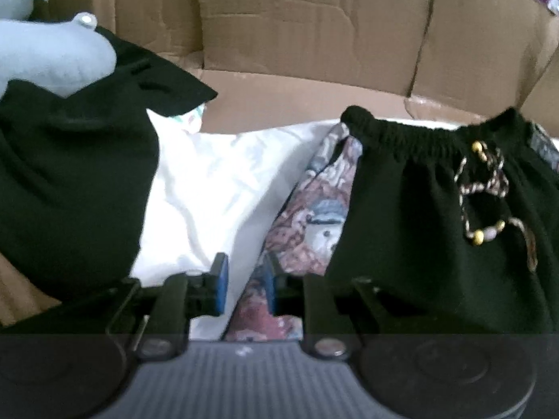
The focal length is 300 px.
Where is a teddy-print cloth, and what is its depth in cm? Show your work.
Pixel: (303, 237)
Edge pixels: (272, 226), (332, 251)
Size in the image = sqrt((332 - 272)**2 + (251 - 226)**2) = 65 px
Real size ~ 4.3 cm
Distance = focal length * real size / size in the image = 300 * 4.3 / 65 = 19.8 cm
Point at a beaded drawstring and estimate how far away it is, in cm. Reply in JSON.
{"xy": [497, 186], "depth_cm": 20.5}
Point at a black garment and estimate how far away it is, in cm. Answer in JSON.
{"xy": [403, 237], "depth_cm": 19.9}
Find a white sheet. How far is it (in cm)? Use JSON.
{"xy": [221, 190], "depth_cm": 23.0}
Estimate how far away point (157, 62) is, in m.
0.332
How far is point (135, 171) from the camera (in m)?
0.181
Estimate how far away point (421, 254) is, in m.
0.189
